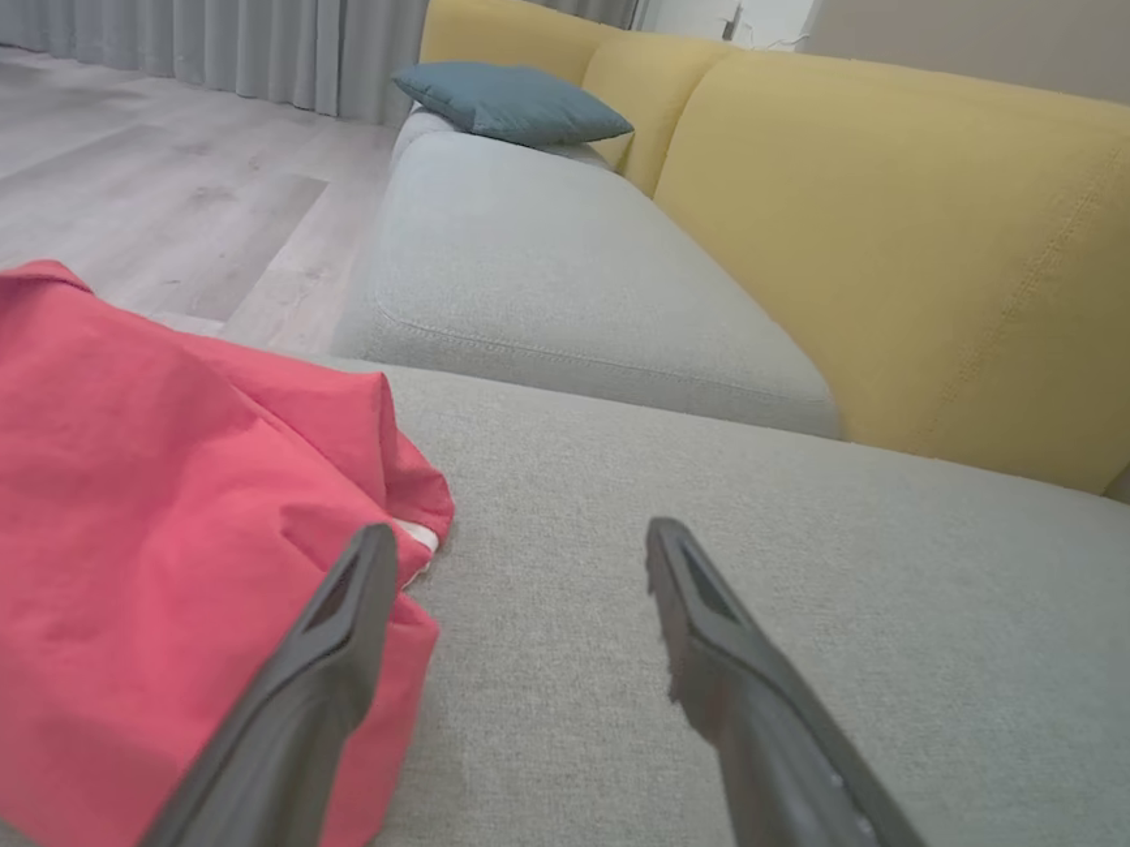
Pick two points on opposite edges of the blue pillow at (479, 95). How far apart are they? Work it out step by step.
Actual size ~ 62.9 cm
Opposite edges: (395, 76), (630, 130)
Size in the image = sqrt((630 - 395)**2 + (130 - 76)**2) = 241 px
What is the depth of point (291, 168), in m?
2.211
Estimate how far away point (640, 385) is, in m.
0.647
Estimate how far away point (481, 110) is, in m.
1.467
